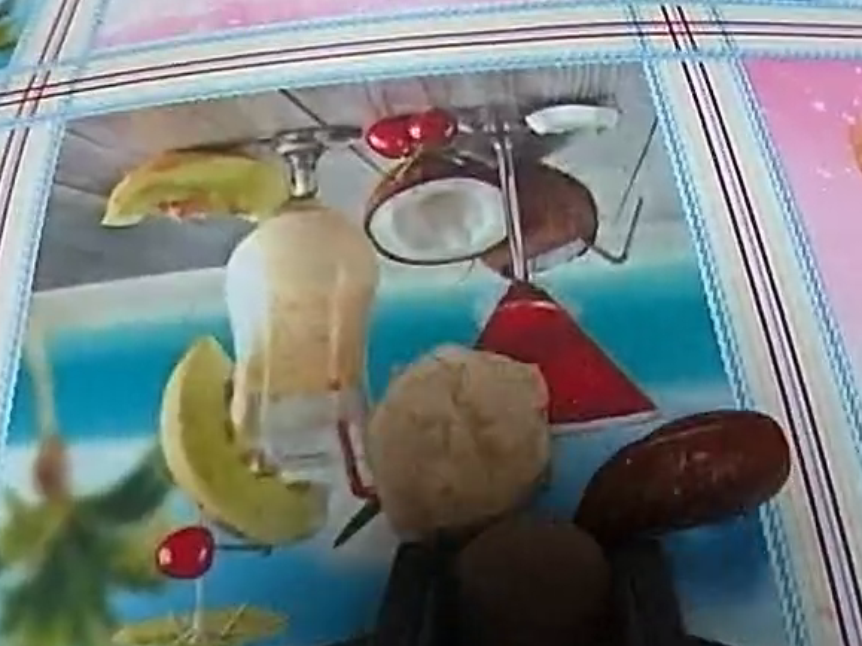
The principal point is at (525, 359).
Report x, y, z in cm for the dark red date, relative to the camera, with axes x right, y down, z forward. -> [2.0, 1.6, 11.3]
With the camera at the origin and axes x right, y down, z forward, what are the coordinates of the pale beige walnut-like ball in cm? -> [-0.8, 1.3, 11.8]
